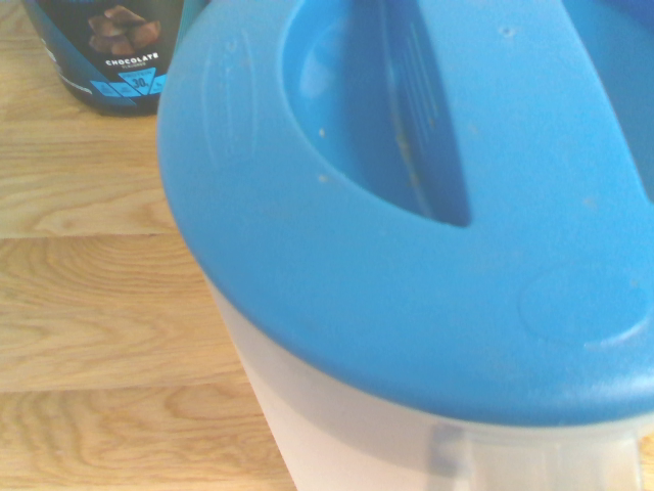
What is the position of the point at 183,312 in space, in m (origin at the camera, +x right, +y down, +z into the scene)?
(-0.083, 0.041, 0.354)

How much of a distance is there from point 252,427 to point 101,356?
93 mm

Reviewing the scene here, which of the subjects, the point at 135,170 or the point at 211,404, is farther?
the point at 135,170

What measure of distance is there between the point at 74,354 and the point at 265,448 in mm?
118

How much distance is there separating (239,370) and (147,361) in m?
0.051

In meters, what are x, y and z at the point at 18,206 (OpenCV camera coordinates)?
(-0.195, -0.021, 0.394)

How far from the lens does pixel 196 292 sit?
361 millimetres

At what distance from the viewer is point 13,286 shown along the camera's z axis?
1.191 feet

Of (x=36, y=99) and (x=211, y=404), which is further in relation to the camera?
(x=36, y=99)

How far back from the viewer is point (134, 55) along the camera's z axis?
388 mm

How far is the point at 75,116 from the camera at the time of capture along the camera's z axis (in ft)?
1.423

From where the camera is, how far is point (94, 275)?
367mm

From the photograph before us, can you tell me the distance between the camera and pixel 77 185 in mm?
402

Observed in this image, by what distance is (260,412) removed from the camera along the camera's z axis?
32.4 cm

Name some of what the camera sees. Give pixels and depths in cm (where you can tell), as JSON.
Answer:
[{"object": "black protein tub", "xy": [101, 47], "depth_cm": 37.9}, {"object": "blue lid", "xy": [410, 235]}]

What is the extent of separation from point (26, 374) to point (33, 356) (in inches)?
0.41

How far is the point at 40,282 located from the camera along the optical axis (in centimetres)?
36.5
